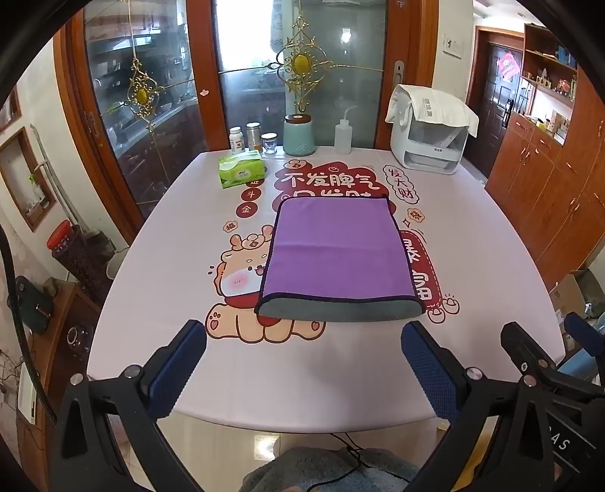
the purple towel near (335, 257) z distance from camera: 0.466 metres
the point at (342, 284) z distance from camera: 0.426 metres
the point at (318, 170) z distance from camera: 0.706 metres
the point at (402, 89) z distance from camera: 0.551 metres
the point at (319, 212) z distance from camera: 0.556 metres
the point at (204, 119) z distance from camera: 0.742 metres
